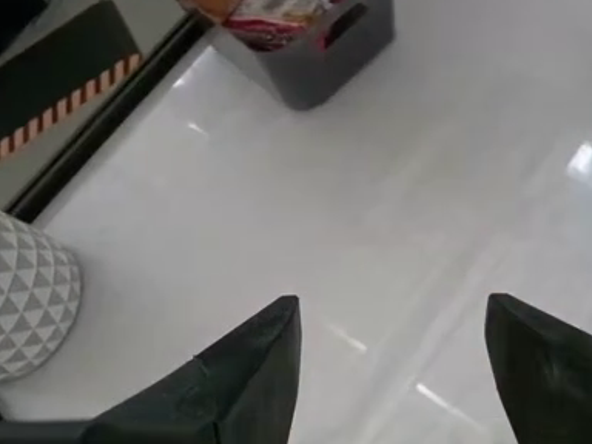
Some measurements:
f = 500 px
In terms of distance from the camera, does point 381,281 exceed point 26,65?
no
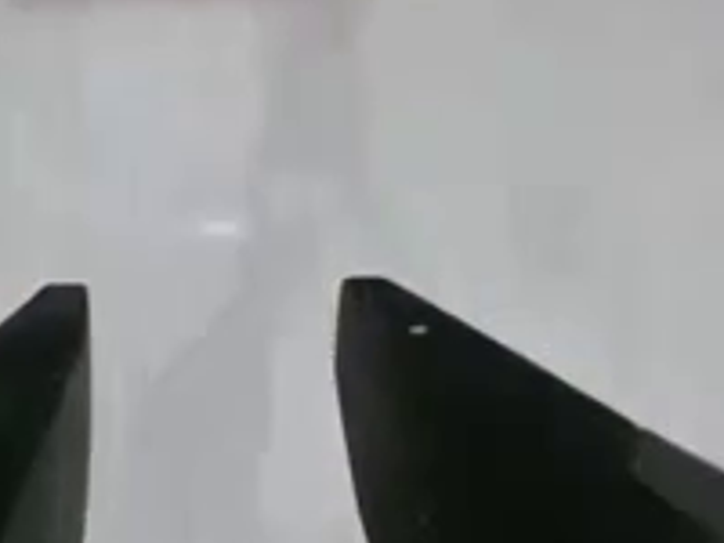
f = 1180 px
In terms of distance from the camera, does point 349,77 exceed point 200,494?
yes
